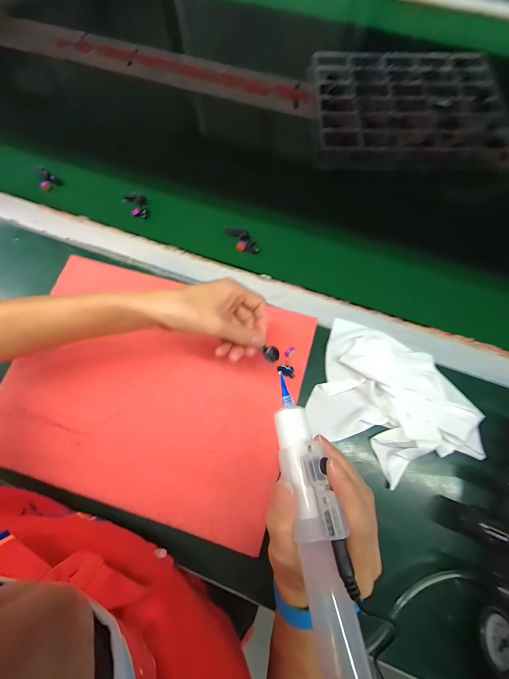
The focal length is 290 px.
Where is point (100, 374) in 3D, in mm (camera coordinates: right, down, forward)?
(-187, 42, 347)

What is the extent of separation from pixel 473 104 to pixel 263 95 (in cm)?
33.6

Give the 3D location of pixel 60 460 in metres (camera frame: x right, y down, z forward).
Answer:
(-0.217, 0.135, 0.320)

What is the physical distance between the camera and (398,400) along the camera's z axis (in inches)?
12.09

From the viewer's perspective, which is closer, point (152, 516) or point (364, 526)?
point (364, 526)

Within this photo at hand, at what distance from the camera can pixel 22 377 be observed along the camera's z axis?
346mm

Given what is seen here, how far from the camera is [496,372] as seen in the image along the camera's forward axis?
340 mm

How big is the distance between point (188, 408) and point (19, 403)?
203 millimetres

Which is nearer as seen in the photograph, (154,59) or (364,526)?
(364,526)

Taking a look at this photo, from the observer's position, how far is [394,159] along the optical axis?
0.417m

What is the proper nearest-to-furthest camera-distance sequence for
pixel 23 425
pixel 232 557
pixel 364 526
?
pixel 364 526, pixel 232 557, pixel 23 425

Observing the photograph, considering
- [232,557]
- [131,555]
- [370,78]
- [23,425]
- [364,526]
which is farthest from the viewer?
[370,78]

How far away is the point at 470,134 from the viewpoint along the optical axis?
1.404 ft

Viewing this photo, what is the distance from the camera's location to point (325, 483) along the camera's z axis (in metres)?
0.177

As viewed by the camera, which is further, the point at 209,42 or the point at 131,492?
the point at 209,42

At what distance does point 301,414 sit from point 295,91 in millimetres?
556

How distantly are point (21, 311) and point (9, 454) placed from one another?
18.4 cm

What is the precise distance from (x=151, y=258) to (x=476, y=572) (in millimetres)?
491

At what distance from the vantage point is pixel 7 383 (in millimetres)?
343

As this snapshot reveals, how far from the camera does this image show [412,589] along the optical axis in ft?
0.867

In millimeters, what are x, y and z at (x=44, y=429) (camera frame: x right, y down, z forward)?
(-244, 104, 332)

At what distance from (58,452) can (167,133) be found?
0.777 metres

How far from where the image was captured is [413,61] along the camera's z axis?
484mm
